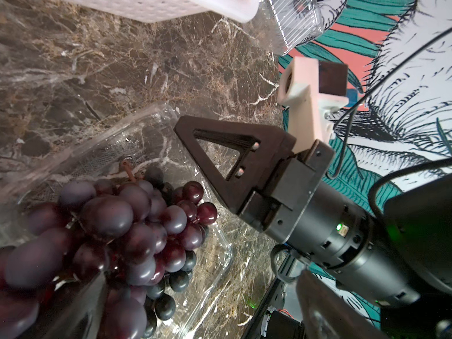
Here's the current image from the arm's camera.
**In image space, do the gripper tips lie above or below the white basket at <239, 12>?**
below

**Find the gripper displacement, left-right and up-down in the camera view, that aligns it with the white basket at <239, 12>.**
3.0 centimeters right and 11.9 centimeters up

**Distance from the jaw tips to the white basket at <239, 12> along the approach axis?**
11.4 centimeters

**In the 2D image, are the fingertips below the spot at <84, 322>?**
no

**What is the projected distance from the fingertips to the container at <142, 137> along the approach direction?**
13.3 centimeters

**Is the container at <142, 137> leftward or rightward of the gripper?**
left

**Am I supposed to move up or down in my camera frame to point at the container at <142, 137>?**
up

